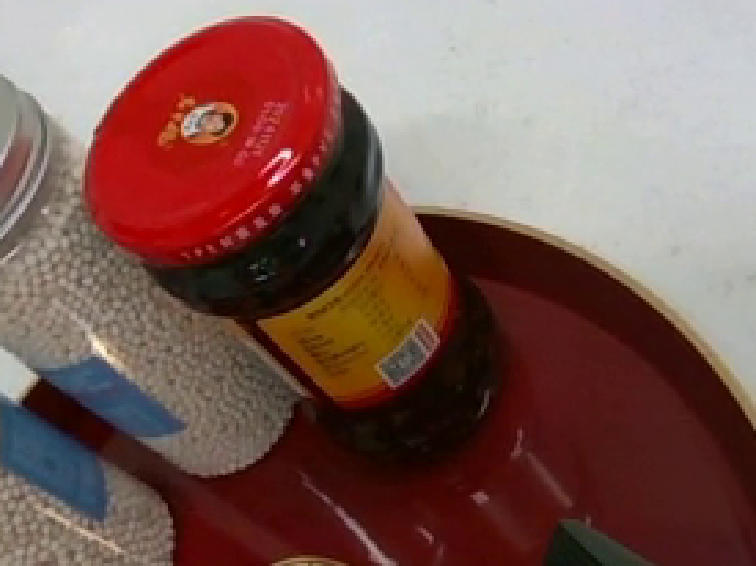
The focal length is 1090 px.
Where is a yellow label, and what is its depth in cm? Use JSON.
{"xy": [367, 333], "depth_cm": 28.1}
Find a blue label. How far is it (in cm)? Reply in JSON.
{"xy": [92, 380], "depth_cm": 31.3}
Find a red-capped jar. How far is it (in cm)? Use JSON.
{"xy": [237, 179], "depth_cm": 23.5}
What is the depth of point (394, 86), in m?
0.42
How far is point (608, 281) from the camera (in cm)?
31.2
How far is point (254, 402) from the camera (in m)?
0.35
